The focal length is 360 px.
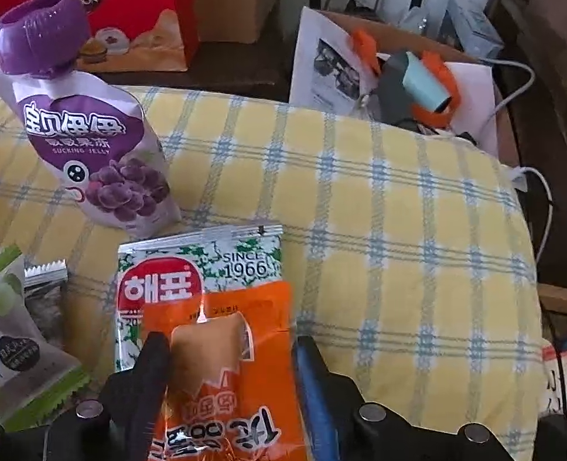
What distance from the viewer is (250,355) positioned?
10.8 centimetres

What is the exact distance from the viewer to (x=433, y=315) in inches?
6.16

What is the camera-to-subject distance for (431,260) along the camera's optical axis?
0.170m

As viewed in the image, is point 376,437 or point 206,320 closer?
point 376,437

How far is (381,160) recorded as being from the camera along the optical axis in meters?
0.199

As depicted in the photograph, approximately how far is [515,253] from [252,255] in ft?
0.489

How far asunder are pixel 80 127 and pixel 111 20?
17.38 inches

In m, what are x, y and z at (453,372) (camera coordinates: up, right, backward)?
(-0.063, 0.080, -0.143)

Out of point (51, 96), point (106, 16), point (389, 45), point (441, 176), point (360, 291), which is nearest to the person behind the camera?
point (51, 96)

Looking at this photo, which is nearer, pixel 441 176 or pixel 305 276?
pixel 305 276

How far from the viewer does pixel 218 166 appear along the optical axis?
0.622 feet

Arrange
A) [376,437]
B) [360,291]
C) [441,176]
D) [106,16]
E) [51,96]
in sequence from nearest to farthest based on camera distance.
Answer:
[376,437], [51,96], [360,291], [441,176], [106,16]

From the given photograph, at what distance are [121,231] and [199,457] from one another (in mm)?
117

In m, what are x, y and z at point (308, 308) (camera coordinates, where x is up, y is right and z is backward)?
(-0.034, 0.012, -0.155)

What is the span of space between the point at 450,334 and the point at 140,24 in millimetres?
518

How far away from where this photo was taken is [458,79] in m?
0.504

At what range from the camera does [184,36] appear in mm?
460

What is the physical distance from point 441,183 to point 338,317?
0.338 feet

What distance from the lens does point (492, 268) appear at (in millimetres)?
170

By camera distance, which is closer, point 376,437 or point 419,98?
point 376,437

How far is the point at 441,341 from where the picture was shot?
0.150 m

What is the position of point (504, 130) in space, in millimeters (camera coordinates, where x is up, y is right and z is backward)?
(164, 365, -492)

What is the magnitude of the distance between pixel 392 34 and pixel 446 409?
55.8 cm
